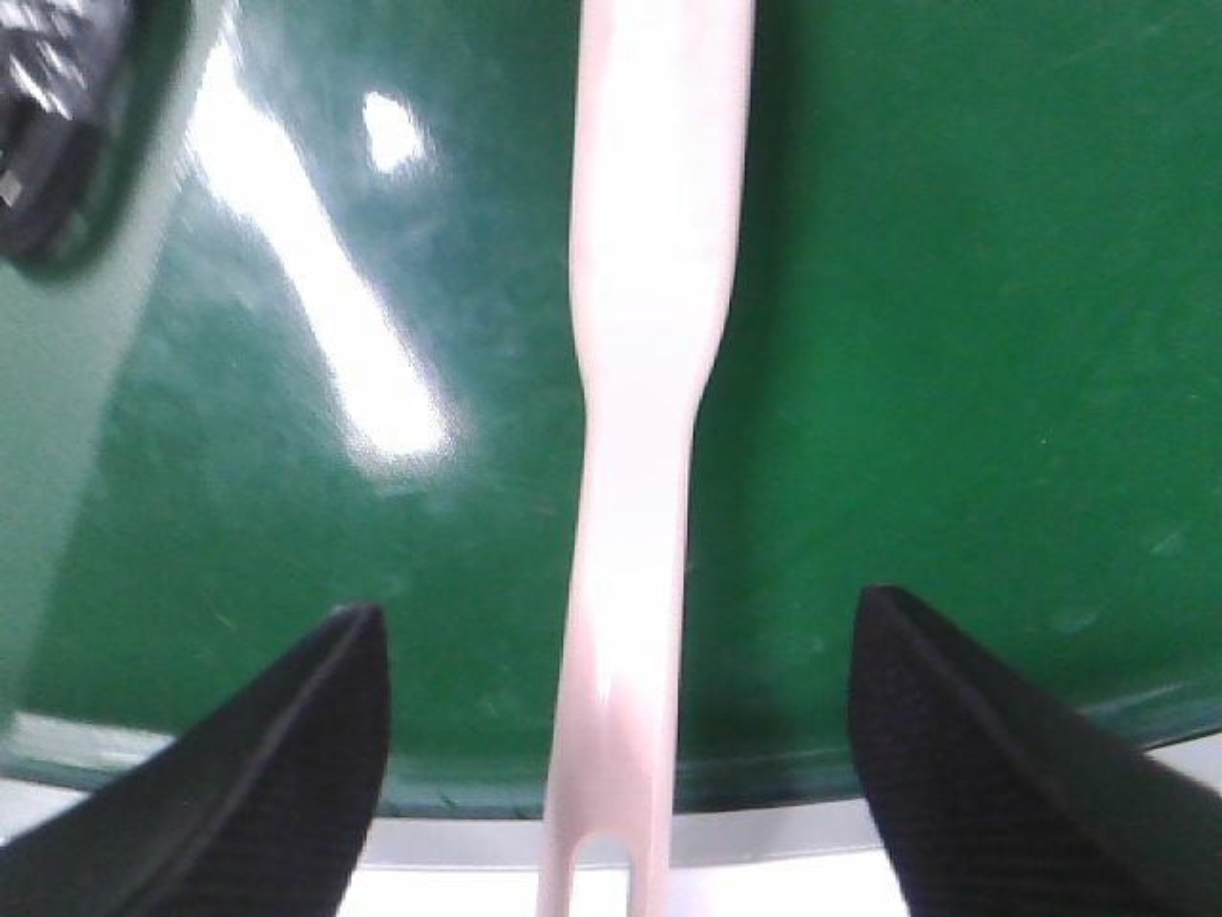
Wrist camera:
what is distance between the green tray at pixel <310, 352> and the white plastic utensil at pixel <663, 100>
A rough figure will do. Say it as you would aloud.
Twelve centimetres.
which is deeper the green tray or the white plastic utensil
The green tray.
